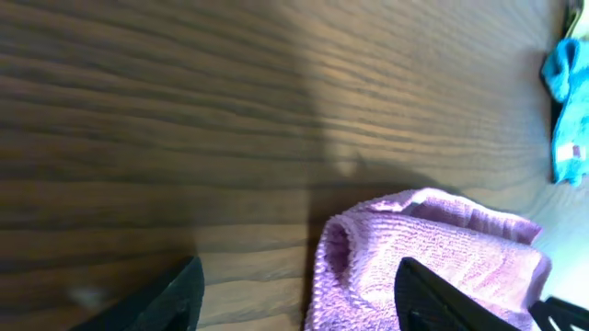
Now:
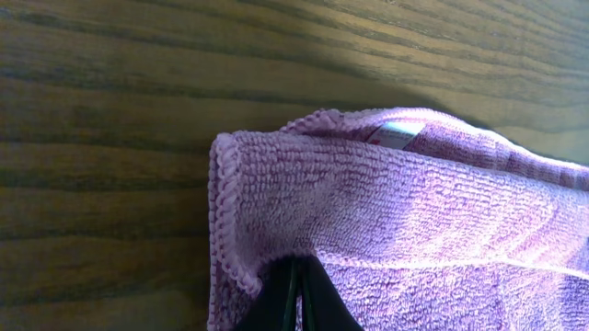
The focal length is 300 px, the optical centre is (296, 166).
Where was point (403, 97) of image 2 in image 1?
[410, 176]
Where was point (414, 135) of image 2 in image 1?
[419, 203]
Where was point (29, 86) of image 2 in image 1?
[230, 191]
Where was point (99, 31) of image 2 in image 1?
[263, 155]
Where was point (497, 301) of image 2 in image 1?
hidden
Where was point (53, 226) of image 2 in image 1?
[230, 275]
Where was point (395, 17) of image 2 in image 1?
[407, 125]
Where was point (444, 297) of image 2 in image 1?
hidden
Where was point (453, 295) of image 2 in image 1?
hidden
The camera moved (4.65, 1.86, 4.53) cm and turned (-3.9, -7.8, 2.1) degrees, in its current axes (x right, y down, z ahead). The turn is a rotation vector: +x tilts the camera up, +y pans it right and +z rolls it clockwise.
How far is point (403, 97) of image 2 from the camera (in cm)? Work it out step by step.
Match in image 1: (410, 176)
Lens distortion: small
Corrected for the turn = (410, 176) rotated by (3.9, 7.8, -2.1) degrees = (460, 150)
Shift in x = 460 − 403 = 57 px
Pixels from centre = 460 − 296 = 164 px
Depth = (focal length × move right − pixels from centre × move ahead) ÷ shift = (300 × 4.65 − 164 × 4.53) ÷ 57 = (1395 − 742.92) ÷ 57 = 652.08 ÷ 57 = 11.4 cm
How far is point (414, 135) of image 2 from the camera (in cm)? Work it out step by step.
Match in image 1: (419, 203)
Lens distortion: small
Corrected for the turn = (419, 203) rotated by (3.9, 7.8, -2.1) degrees = (470, 179)
Shift in x = 470 − 414 = 56 px
Pixels from centre = 470 − 296 = 174 px
Depth = (focal length × move right − pixels from centre × move ahead) ÷ shift = (300 × 4.65 − 174 × 4.53) ÷ 56 = (1395 − 788.22) ÷ 56 = 606.78 ÷ 56 = 10.8 cm
